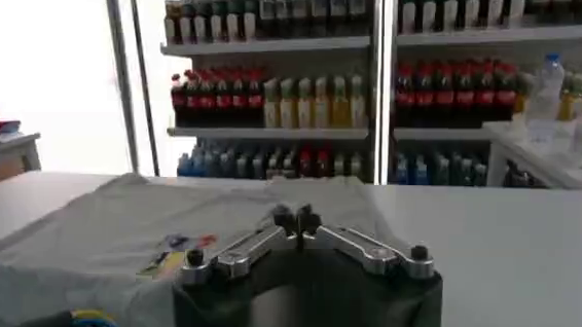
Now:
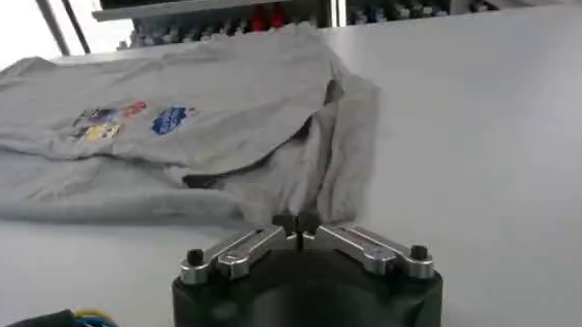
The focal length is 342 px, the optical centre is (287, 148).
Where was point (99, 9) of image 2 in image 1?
[173, 126]
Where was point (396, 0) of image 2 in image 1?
[436, 148]
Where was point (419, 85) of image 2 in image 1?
[450, 262]
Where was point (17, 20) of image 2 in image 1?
[103, 122]
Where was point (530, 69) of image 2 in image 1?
[558, 261]
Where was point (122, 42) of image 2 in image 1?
[185, 154]
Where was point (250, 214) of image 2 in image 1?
out of view
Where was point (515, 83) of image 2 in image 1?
[543, 275]
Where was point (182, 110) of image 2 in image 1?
hidden
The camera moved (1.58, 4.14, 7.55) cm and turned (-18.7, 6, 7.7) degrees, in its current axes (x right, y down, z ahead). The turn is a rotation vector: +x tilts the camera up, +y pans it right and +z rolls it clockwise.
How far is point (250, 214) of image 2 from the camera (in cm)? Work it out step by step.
Same point in image 1: out of view, so can't triangulate
Depth by eye ≈ 22.6 cm
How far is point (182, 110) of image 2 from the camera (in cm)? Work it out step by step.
Same point in image 1: hidden, so can't triangulate
Depth by eye ≈ 38.5 cm
